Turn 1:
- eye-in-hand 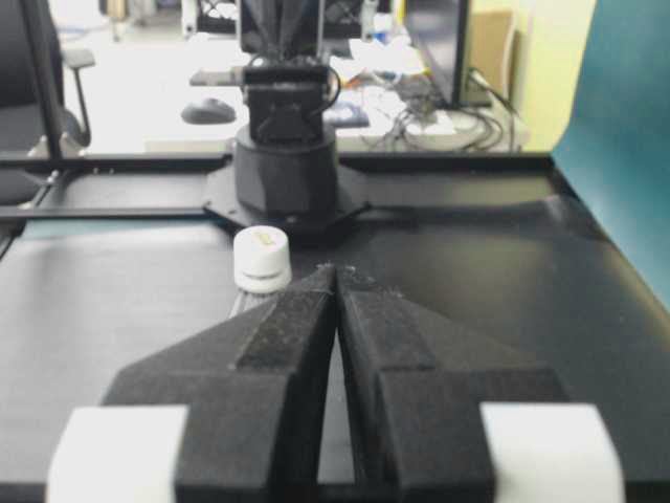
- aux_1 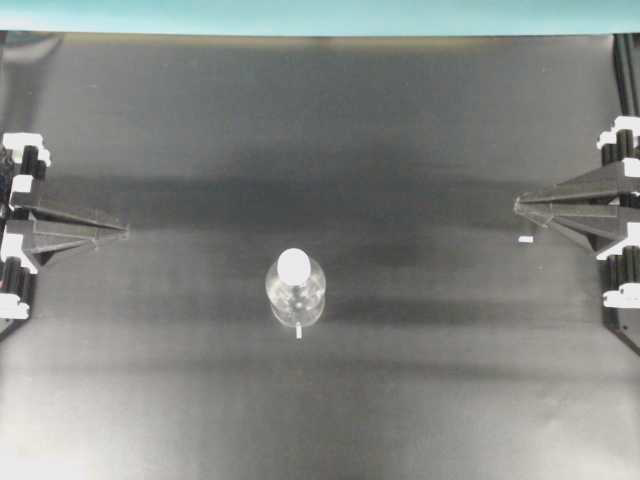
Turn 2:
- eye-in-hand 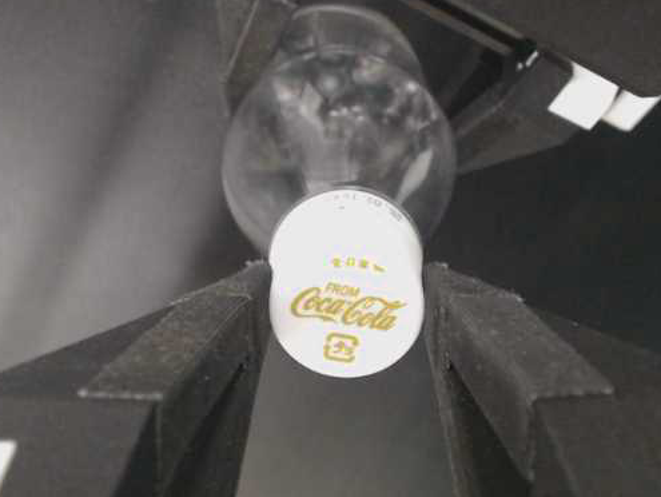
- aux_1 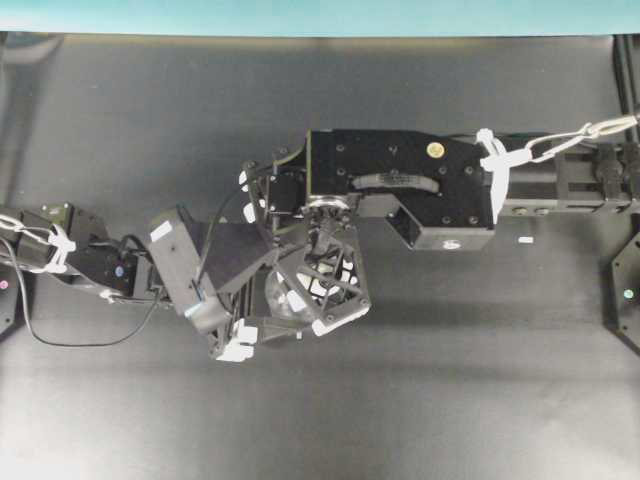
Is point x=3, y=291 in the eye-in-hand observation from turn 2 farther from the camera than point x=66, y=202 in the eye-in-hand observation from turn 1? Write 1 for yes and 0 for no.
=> 0
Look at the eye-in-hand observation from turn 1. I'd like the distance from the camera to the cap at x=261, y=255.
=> 374 mm
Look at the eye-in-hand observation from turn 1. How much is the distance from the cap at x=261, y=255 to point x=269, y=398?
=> 295 mm
